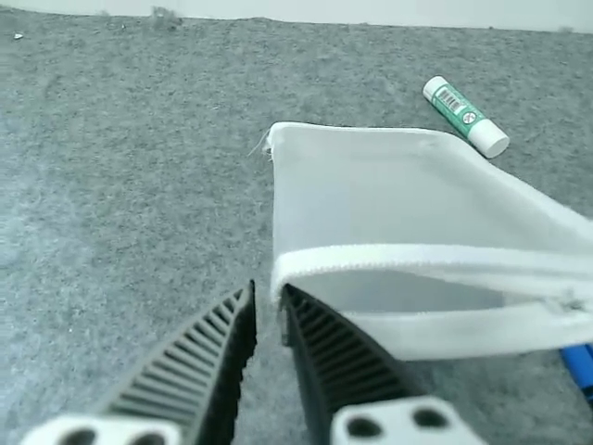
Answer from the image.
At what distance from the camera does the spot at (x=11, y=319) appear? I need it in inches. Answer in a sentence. The spot at (x=11, y=319) lies at roughly 10.2 inches from the camera.
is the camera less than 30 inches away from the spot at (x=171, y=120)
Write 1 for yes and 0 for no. 1
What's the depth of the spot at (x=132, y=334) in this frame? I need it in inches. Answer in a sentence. Along the camera's viewing axis, the spot at (x=132, y=334) is 10.0 inches out.
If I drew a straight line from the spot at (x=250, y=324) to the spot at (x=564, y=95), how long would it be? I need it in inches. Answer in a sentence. Between the spot at (x=250, y=324) and the spot at (x=564, y=95), the distance is 16.4 inches.
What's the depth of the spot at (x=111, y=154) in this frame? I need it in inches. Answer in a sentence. From the look of it, the spot at (x=111, y=154) is 13.5 inches from the camera.
